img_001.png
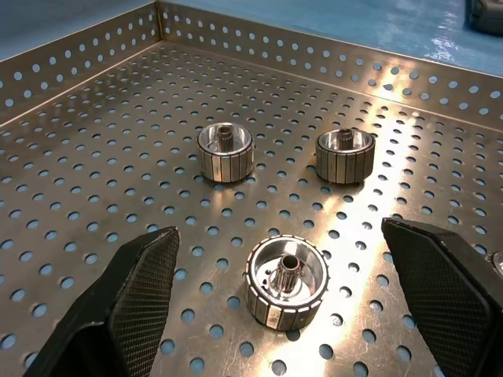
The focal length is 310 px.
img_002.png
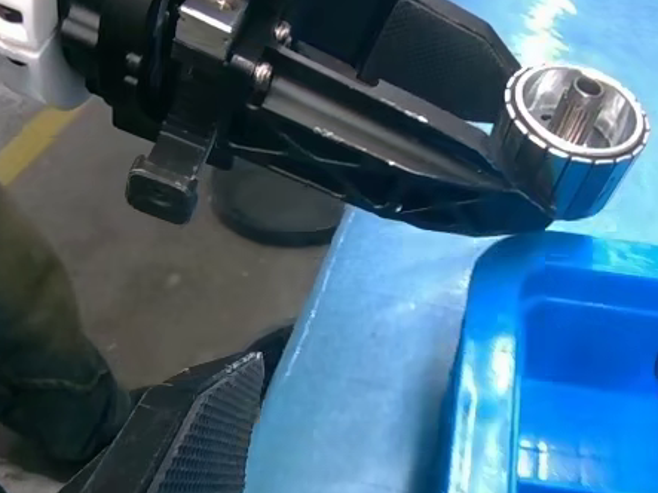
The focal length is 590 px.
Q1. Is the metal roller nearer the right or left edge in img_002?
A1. right

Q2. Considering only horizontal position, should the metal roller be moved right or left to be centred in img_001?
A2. left

